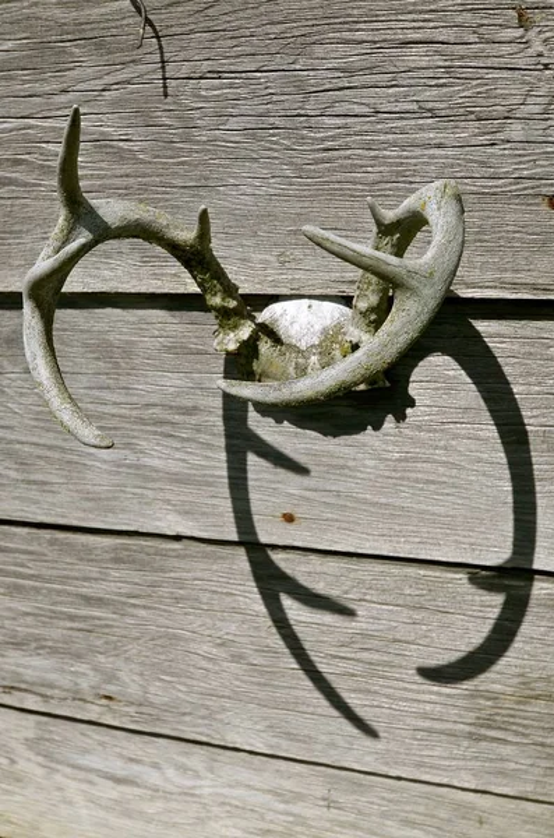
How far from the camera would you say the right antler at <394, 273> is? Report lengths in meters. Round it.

In this image, the depth of the right antler at <394, 273> is roughly 1.1 m.

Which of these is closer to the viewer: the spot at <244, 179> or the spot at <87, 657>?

Of the spot at <244, 179> and the spot at <87, 657>, the lower depth value goes to the spot at <244, 179>.

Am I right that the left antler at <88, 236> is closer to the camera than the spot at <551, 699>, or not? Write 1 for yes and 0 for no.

1

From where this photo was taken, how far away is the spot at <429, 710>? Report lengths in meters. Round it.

From the viewpoint of this photo, the spot at <429, 710> is 1.5 m away.

